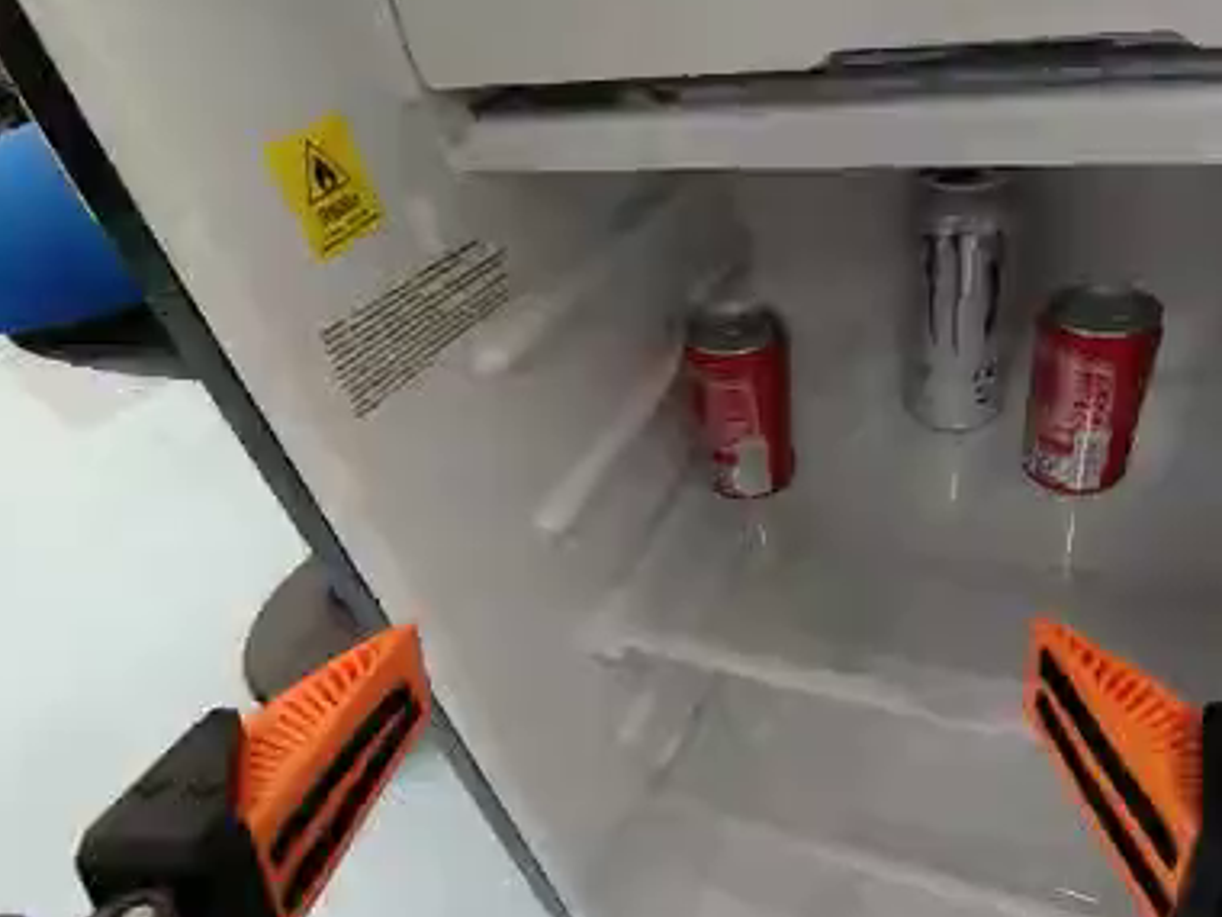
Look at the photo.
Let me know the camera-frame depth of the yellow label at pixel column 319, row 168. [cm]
About 21.8 cm.

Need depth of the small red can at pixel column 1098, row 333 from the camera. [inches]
About 14.6 in.

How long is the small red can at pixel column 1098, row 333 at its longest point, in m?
About 0.108 m.

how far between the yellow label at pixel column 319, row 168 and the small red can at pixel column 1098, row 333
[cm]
About 33.4 cm.

